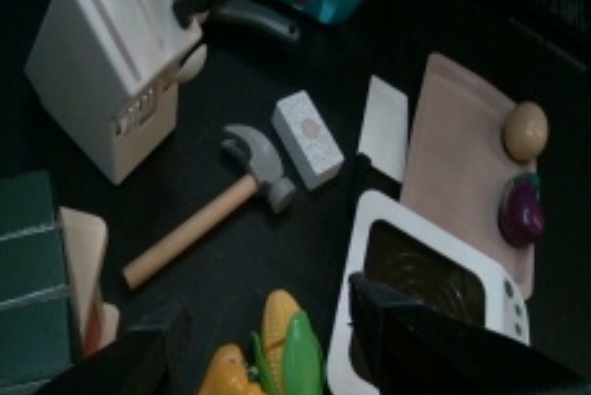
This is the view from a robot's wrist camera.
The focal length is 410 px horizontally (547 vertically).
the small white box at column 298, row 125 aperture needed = 4 centimetres
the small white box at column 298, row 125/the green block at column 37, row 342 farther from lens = The small white box
